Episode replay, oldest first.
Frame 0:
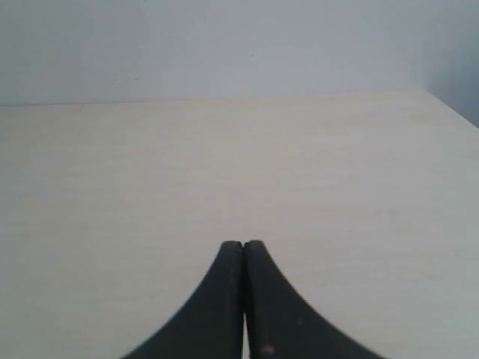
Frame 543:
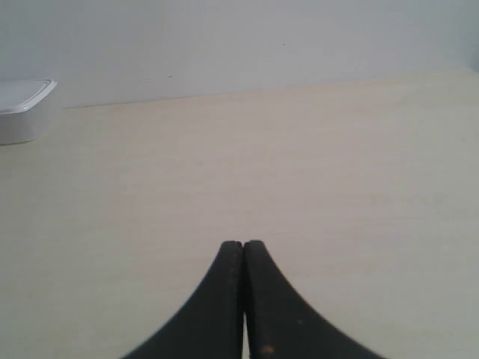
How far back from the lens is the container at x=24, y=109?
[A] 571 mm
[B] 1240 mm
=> [A] 571 mm
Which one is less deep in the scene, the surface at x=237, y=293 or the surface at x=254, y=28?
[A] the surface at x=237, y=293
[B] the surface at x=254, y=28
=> [A] the surface at x=237, y=293
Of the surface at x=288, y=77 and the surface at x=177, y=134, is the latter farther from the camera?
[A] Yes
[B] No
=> [B] No
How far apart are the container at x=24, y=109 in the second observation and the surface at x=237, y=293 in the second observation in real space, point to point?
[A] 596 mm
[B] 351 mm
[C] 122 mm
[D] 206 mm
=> [A] 596 mm
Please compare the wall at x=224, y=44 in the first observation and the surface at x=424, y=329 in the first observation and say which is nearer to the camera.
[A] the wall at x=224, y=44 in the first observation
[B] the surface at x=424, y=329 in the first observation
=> [B] the surface at x=424, y=329 in the first observation
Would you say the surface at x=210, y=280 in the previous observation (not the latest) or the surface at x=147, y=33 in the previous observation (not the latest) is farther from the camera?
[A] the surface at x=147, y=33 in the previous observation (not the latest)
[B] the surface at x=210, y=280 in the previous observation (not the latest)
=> [A] the surface at x=147, y=33 in the previous observation (not the latest)
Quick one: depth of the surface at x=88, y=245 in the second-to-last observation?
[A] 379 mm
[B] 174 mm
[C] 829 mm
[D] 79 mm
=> [A] 379 mm
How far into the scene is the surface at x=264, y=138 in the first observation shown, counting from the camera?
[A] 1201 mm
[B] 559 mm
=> [B] 559 mm
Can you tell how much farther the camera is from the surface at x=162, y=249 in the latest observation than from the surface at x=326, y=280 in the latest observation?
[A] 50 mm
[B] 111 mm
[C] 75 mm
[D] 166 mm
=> [A] 50 mm
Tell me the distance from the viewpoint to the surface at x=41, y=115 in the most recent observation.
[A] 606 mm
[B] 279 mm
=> [A] 606 mm
